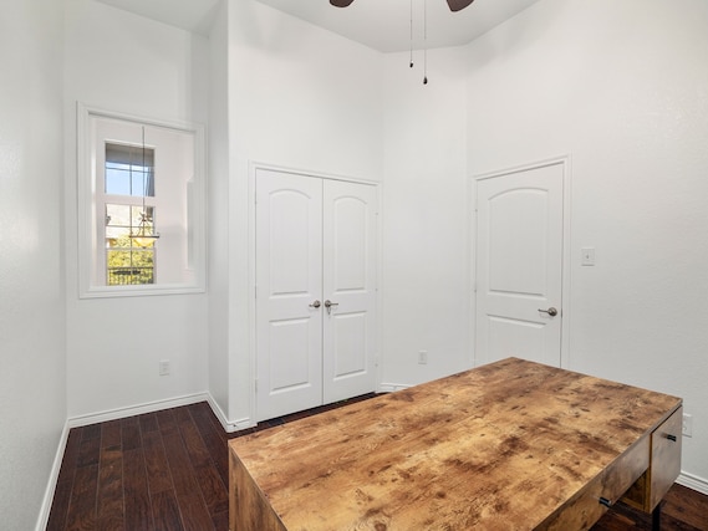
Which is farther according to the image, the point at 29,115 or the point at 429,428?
the point at 29,115

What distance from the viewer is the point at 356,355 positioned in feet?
11.1

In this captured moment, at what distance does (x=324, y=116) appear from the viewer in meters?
3.17

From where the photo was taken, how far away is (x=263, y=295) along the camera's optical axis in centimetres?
287

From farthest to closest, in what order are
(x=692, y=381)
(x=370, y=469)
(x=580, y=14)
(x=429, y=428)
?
(x=580, y=14) → (x=692, y=381) → (x=429, y=428) → (x=370, y=469)

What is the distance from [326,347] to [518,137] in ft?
7.96

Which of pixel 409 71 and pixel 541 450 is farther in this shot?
pixel 409 71

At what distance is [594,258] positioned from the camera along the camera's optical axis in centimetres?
248

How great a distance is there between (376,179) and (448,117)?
0.88 m

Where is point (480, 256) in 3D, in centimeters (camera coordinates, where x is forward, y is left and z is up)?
(320, -114, 8)

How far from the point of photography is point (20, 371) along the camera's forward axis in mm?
1387

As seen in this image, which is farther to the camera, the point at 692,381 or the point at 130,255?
the point at 130,255

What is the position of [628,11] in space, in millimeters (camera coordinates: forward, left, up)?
(2292, -1763, 1629)

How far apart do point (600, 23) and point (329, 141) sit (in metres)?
2.12

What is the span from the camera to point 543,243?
2.78 meters

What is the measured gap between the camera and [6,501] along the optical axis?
1.18 metres

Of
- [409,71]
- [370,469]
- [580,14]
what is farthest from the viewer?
[409,71]

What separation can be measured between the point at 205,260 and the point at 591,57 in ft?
11.2

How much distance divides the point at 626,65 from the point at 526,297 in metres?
1.70

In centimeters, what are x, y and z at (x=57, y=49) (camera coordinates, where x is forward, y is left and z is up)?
(244, 208, 152)

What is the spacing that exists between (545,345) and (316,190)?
2.25m

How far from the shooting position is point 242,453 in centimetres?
104

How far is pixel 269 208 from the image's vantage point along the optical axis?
2889 millimetres
